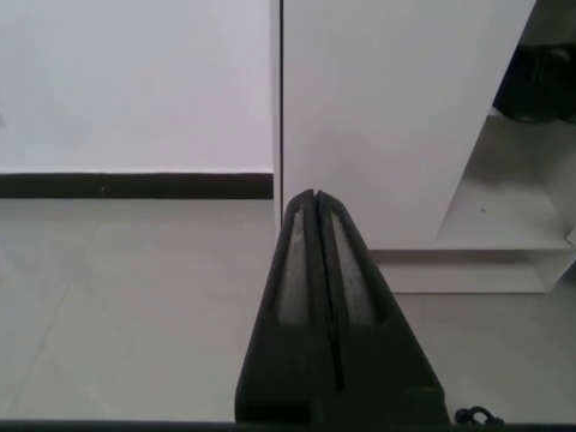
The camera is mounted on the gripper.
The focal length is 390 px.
**Question:** which of point (245,310) and the cabinet @ (405,108) does the camera see from farther away
**Answer:** point (245,310)

**Question:** Checking: how far is point (46,78) from my camera right now, in millimetres? A rough figure will do.
**Answer:** 636

**Question:** How far does point (168,47) lie from the point of view of this shot, in millimetres? A rough figure will do.
**Answer:** 610

**Question:** Where along the depth axis is point (453,40), counting from the camera, in millimetres? A rough figure will do.
**Answer:** 370

**Question:** distance from camera to point (115,413), in millimetres? A rough figure will do.
**Answer:** 530

**Question:** Compared to point (456,149), how much farther from the lens is point (29,29), in millimetres? A rough figure will do.
**Answer:** 127

**Question:** Point (456,149) is how far from the cabinet @ (405,108), in millimetres? A rough figure will do.
**Answer:** 91

**Question:** distance point (168,47) and point (453,40)
Report lengths in millimetres. A rough figure will do.
**Answer:** 432

